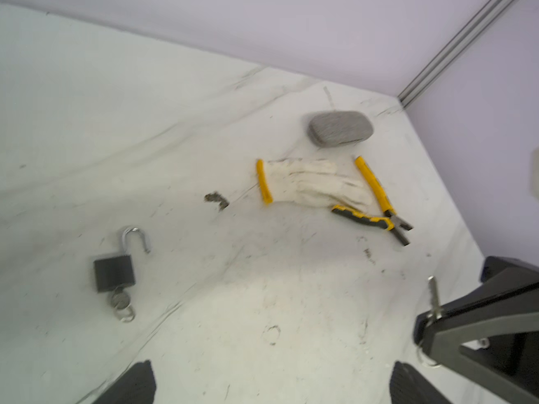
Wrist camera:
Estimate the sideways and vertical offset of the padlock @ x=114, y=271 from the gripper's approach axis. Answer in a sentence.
The alignment correction needed for the padlock @ x=114, y=271 in gripper coordinates is 15.1 centimetres to the left and 7.0 centimetres down.
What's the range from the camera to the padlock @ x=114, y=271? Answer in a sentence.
The padlock @ x=114, y=271 is at a depth of 26.5 centimetres.
